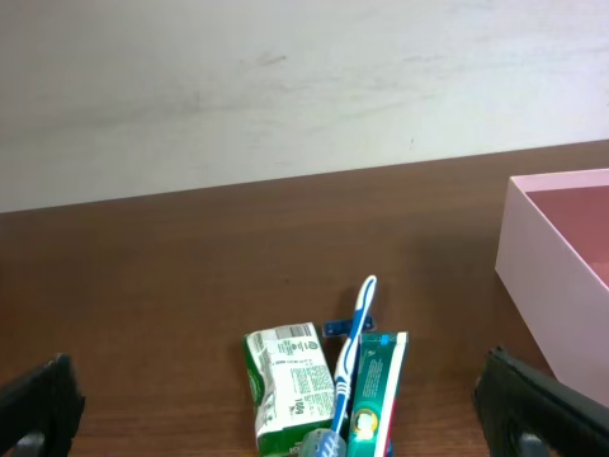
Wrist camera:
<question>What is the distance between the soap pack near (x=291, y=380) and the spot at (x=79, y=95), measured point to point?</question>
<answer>~50.9 cm</answer>
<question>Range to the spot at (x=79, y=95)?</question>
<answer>~55.8 cm</answer>
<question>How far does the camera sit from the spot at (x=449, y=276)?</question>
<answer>~38.8 cm</answer>
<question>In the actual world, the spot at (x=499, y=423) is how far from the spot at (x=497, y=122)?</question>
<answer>~58.6 cm</answer>
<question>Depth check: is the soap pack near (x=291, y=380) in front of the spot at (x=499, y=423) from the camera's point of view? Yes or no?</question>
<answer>no</answer>
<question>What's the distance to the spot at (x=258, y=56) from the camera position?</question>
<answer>~54.1 cm</answer>
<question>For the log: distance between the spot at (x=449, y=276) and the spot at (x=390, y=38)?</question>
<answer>~32.4 cm</answer>
